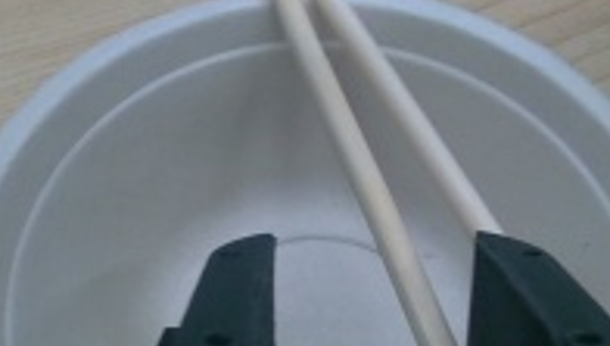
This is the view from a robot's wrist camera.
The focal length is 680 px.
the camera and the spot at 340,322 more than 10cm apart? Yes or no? Yes
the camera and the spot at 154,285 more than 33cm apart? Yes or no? No
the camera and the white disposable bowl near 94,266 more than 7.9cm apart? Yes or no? Yes
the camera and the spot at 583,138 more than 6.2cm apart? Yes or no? Yes
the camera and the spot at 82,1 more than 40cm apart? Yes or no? No
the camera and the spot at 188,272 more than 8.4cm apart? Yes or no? Yes
